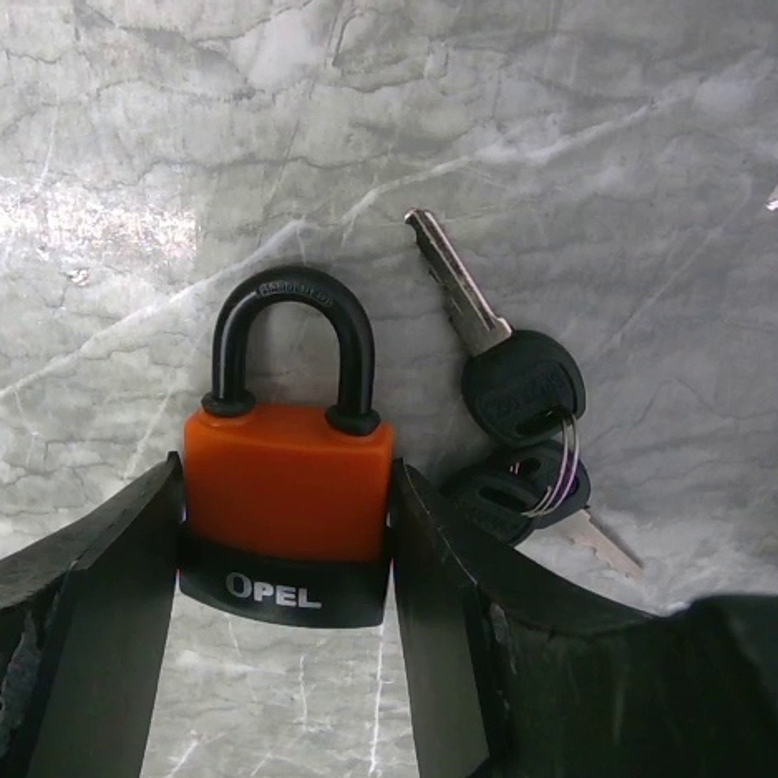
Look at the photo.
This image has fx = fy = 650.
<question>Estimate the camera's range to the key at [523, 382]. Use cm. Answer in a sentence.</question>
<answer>From the viewpoint of this photo, the key at [523, 382] is 12.8 cm away.</answer>
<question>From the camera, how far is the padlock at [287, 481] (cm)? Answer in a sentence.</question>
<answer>Along the camera's viewing axis, the padlock at [287, 481] is 12.7 cm out.</answer>
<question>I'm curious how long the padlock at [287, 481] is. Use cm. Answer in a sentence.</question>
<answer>The maximum extent of the padlock at [287, 481] is roughly 7.2 cm.</answer>
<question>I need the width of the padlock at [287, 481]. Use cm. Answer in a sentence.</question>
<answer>From the image, the width of the padlock at [287, 481] is estimated at 4.0 cm.</answer>
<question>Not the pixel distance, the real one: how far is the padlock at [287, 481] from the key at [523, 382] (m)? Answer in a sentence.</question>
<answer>Measured point to point, the padlock at [287, 481] and the key at [523, 382] are 0.050 m apart.</answer>
